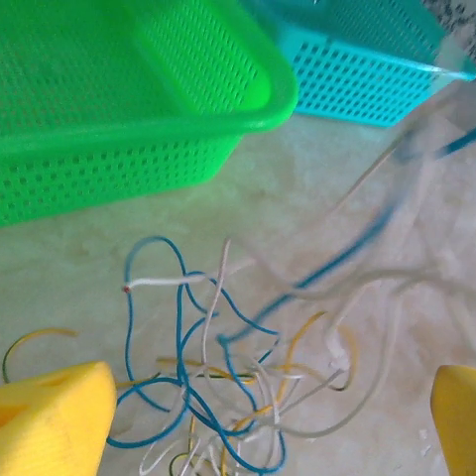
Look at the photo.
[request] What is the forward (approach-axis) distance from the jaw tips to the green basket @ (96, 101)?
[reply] Approx. 10.8 inches.
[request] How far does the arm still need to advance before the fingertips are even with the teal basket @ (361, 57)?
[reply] Approx. 12.6 inches.
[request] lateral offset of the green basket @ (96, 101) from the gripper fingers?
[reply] 5.8 inches to the left.
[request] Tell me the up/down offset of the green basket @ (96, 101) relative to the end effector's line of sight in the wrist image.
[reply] 1.4 inches up.
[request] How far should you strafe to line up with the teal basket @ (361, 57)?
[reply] 3.1 inches to the right.
